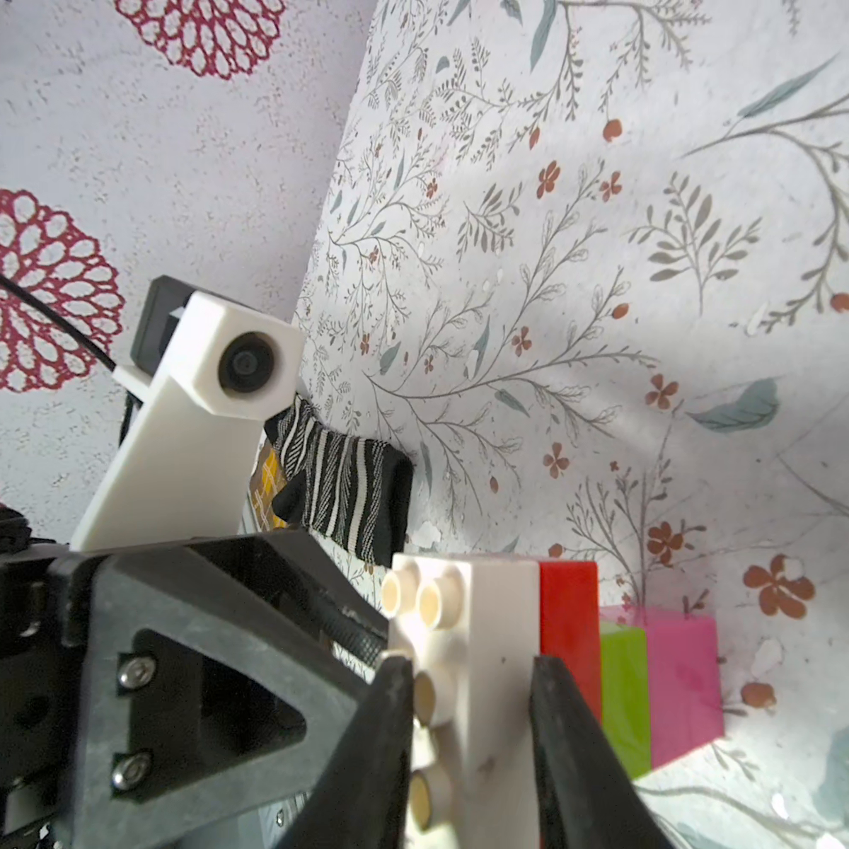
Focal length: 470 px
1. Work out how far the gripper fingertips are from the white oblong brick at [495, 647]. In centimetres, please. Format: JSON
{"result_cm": 1.2}
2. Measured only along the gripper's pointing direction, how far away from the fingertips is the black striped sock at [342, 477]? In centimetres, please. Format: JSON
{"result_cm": 25.3}
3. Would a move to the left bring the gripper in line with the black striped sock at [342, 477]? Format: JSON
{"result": true}
